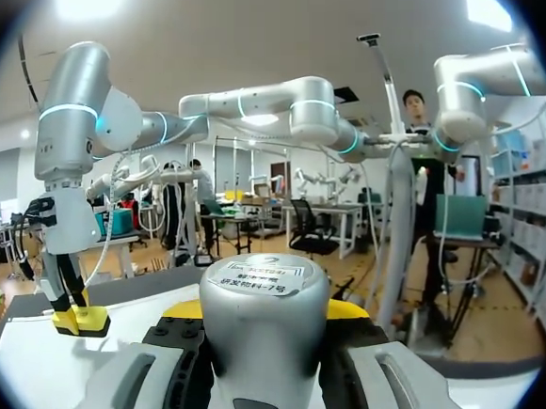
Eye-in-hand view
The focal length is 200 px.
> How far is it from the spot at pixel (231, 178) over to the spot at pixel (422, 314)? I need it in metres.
4.718 metres
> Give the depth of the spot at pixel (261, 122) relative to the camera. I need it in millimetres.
4146 millimetres
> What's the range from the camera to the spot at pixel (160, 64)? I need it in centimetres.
174.4 centimetres
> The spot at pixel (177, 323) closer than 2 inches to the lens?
No
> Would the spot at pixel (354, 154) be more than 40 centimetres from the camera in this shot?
Yes
